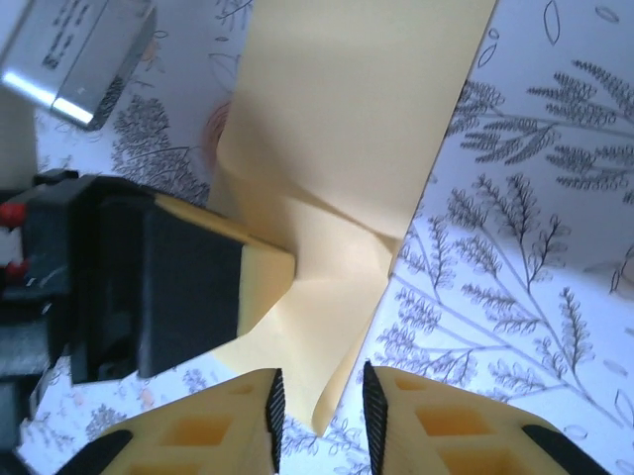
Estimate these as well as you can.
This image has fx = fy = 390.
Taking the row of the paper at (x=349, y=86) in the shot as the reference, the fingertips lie below it.
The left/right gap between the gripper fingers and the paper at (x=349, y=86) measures 1.1 cm right.
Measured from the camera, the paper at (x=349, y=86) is 15.2 cm away.
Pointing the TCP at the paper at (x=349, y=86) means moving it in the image up.
